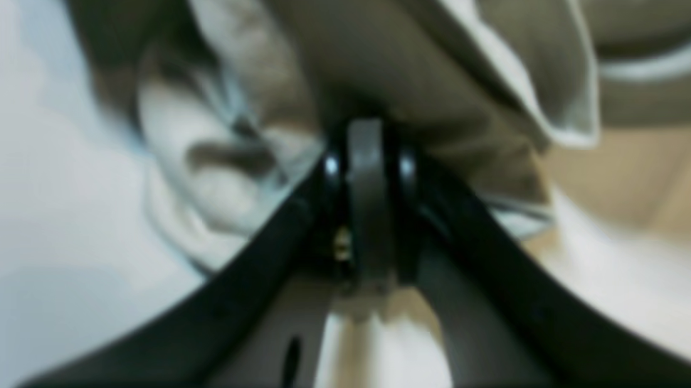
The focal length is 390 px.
point x=78, y=210 depth:
12 cm
point x=72, y=127 z-depth:
13 cm
point x=588, y=191 camera range:
11 cm
point x=55, y=268 depth from viewpoint:
12 cm
point x=102, y=123 camera depth:
13 cm
point x=640, y=221 depth (from camera):
11 cm
